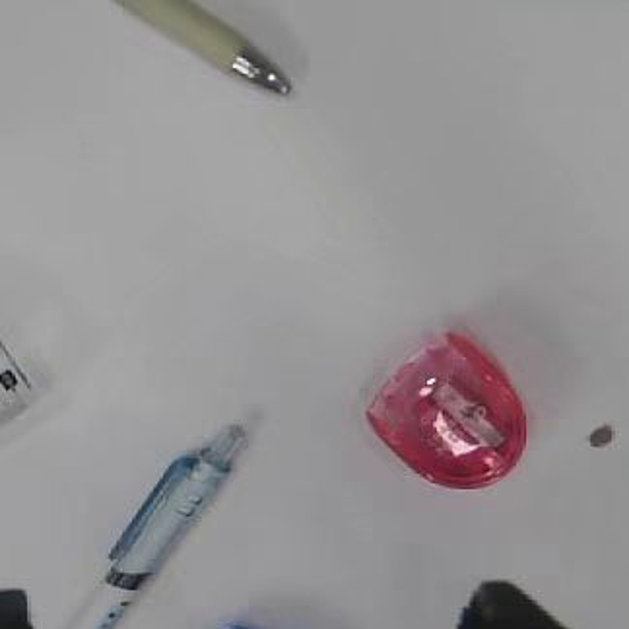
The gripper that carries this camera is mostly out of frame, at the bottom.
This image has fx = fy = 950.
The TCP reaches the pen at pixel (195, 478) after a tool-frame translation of 0.012 m to the left, 0.064 m down and 0.154 m forward.
